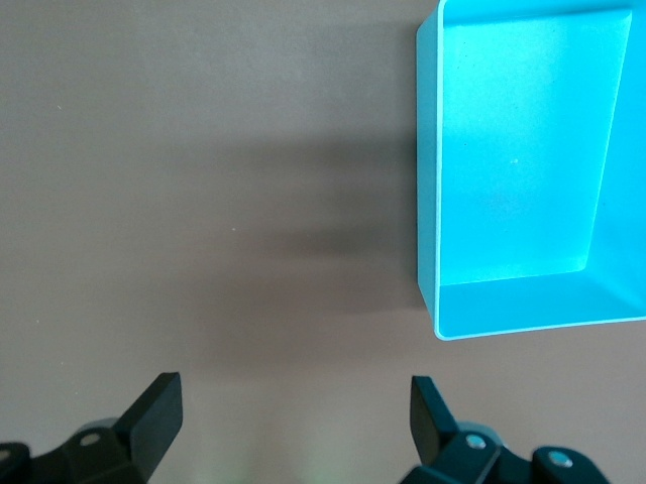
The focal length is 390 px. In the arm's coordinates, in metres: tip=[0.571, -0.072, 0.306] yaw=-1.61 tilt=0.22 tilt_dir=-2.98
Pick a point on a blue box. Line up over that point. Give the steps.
Blue box: at (532, 86)
Spot straight below the gripper: (301, 208)
Error right in the picture: about 0.255 m
Error up in the picture: about 0.132 m
Picture right, in the arm's axes = (cos(yaw), sin(yaw)) = (cos(-1.61), sin(-1.61)) = (-0.039, -0.999)
Picture up, in the arm's axes = (-sin(yaw), cos(yaw)) = (0.999, -0.039)
Move = error right * picture right + error up * picture up = 0.255 * (-0.039, -0.999) + 0.132 * (0.999, -0.039) = (0.122, -0.260) m
Target = tip + move = (0.571, -0.072) + (0.122, -0.260) = (0.693, -0.332) m
Length of the move = sqrt(0.122^2 + (-0.260)^2) = 0.287 m
Lined up already (within 0.02 m)? 0.287 >= 0.02, so no
